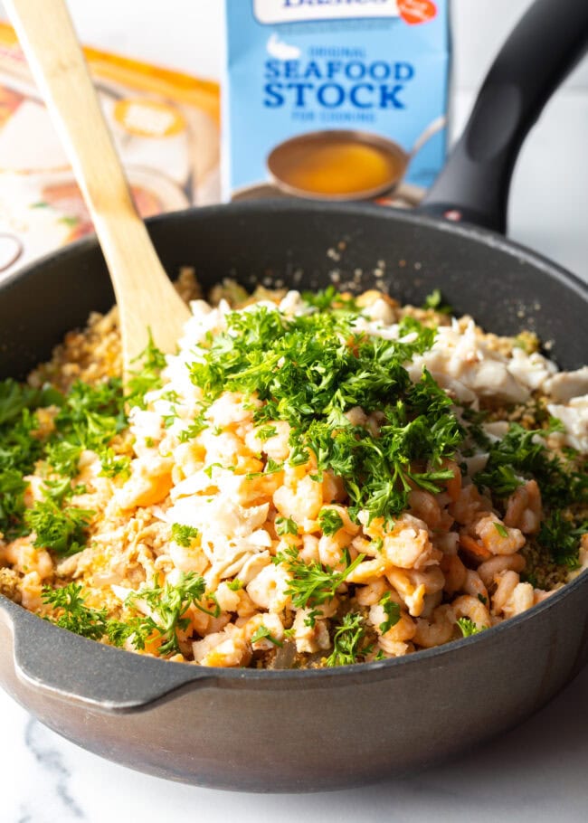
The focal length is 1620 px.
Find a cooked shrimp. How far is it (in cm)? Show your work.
Pixel: (410, 544)
Edge pixels: (393, 527), (429, 564)
Apparent span = sqrt((429 - 393)**2 + (564 - 527)**2) = 52 px
Physical span ~ 2.4 cm
Depth = focal length * physical span / apparent span = 1620 * 2.4 / 52 = 74.8 cm
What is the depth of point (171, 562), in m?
0.808
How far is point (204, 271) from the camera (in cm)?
106.3
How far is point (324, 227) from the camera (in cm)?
104.6
